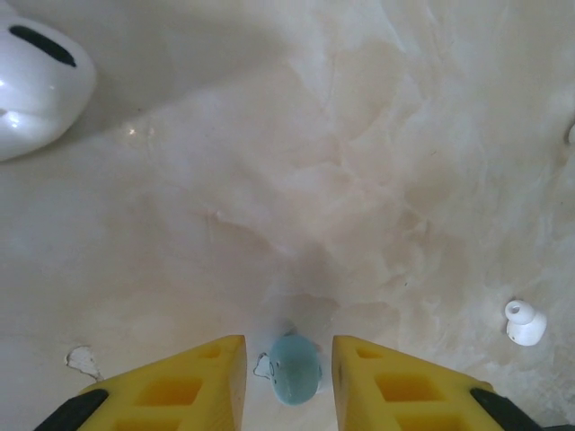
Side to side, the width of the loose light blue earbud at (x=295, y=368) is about 0.016 metres.
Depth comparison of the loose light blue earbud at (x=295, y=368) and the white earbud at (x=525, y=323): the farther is the white earbud.
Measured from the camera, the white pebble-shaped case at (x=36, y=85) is 0.051 metres away.
